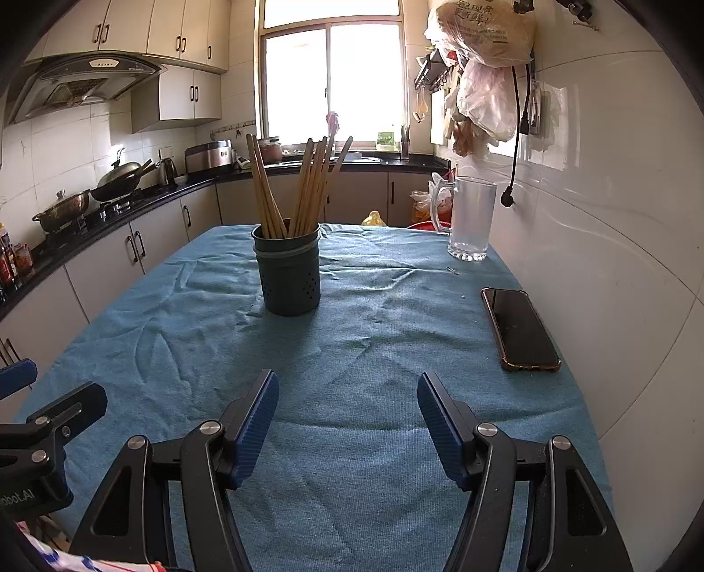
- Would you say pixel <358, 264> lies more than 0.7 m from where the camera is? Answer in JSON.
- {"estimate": false}
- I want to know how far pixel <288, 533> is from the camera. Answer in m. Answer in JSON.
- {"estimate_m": 0.13}
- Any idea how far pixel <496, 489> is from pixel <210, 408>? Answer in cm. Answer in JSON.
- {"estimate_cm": 24}
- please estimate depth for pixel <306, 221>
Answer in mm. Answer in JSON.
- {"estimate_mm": 318}
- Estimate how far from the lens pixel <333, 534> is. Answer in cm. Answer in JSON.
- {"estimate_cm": 13}
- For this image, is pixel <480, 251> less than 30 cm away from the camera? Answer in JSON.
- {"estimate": false}
